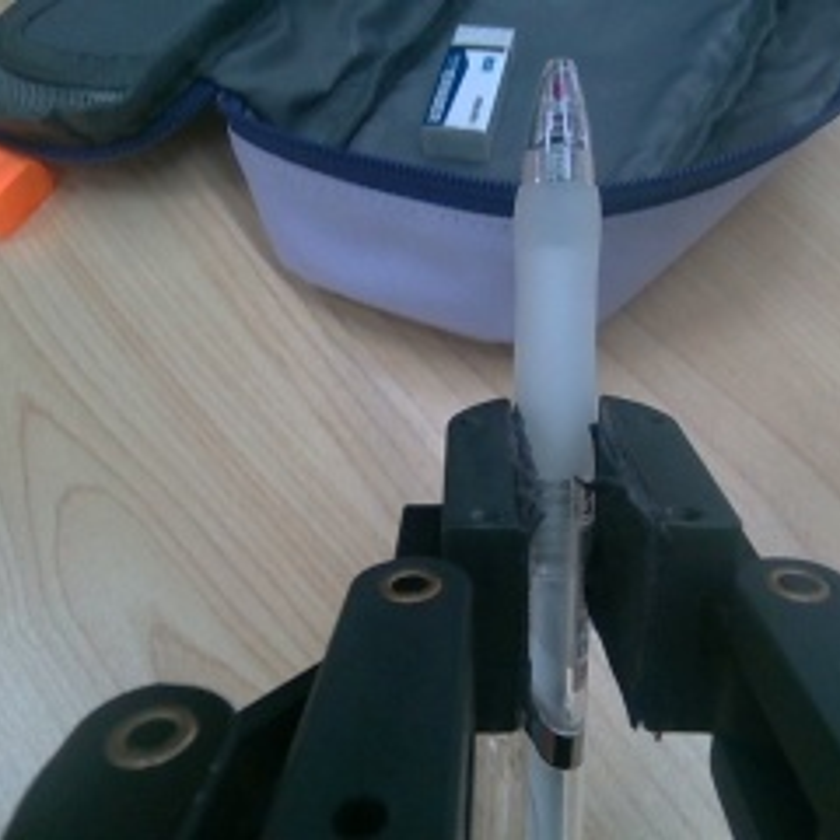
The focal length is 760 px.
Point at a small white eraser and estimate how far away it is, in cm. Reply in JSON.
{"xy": [477, 61], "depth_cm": 21.4}
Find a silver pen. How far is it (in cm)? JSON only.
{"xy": [558, 215], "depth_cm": 9.9}
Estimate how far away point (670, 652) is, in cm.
7.6
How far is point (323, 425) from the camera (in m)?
0.184
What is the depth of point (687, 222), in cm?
16.7
